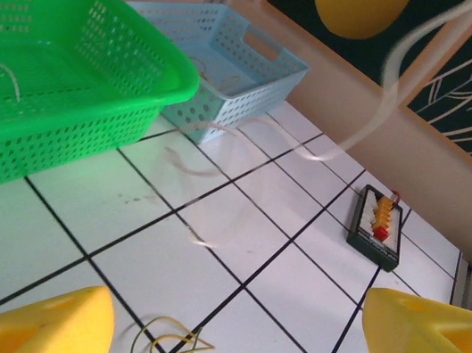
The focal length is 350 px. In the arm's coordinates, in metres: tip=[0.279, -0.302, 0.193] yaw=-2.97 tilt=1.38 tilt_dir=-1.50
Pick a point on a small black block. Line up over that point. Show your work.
Small black block: at (378, 226)
Going straight down, the gripper lands: below the picture
Error right in the picture ≈ 0.286 m
Error up in the picture ≈ 0.271 m
Picture right, in the arm's axes = (cos(yaw), sin(yaw)) = (cos(-2.97), sin(-2.97)) = (-0.985, -0.171)
Picture up, in the arm's axes = (-sin(yaw), cos(yaw)) = (0.171, -0.985)
Move = error right × picture right + error up × picture up = 0.286 × (-0.985, -0.171) + 0.271 × (0.171, -0.985) = (-0.235, -0.316) m
Target = tip + move = (0.279, -0.302) + (-0.235, -0.316) = (0.044, -0.618) m
Distance to move = √((-0.235)² + (-0.316)²) = 0.394 m
Lined up already (within 0.02 m)? 0.394 ≥ 0.02, so no
